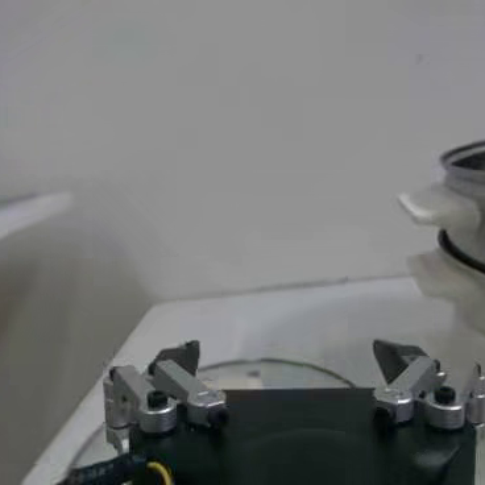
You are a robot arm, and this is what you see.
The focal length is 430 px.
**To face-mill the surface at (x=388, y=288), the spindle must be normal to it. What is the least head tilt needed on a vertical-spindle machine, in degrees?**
0°.

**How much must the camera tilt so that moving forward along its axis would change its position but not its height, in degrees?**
16°.

